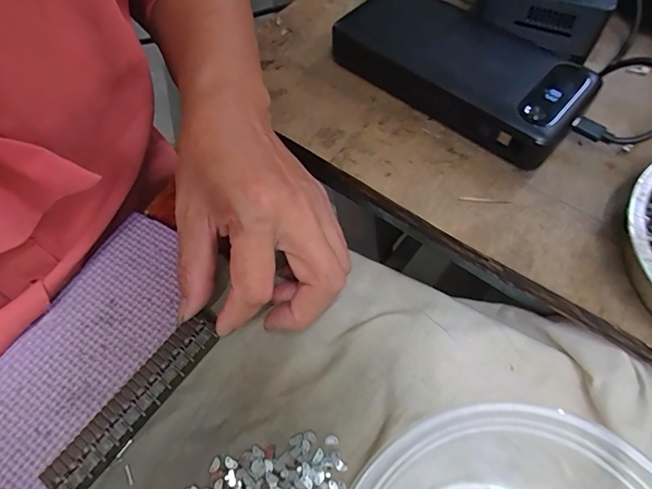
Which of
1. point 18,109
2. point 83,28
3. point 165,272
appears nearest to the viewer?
point 18,109

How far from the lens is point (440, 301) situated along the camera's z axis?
25.2cm

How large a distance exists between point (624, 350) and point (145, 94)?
298 mm

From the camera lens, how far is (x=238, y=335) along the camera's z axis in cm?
24.0

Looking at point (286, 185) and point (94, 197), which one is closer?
point (286, 185)

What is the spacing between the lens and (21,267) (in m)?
0.250

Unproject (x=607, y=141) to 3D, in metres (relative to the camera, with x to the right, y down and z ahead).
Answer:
(0.158, -0.058, 0.242)

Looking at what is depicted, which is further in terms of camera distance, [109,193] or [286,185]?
[109,193]

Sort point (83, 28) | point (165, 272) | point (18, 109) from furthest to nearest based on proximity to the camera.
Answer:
1. point (165, 272)
2. point (83, 28)
3. point (18, 109)

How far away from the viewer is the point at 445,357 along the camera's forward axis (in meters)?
0.227

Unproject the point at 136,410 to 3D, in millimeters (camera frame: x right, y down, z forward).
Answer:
(-90, 79, 214)

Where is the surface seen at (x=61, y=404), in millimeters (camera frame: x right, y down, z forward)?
(-133, 81, 228)

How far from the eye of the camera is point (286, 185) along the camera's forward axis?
215 mm

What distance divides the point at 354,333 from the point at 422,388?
4.5cm

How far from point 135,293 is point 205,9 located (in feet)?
0.554

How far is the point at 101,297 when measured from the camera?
257 mm

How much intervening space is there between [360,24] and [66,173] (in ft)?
0.634

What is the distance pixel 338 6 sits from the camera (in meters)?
0.337

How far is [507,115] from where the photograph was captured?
0.243 m

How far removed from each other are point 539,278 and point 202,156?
17.7cm

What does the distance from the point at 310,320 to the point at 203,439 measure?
3.02 inches

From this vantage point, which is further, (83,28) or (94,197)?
(94,197)

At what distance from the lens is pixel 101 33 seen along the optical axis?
0.758 feet
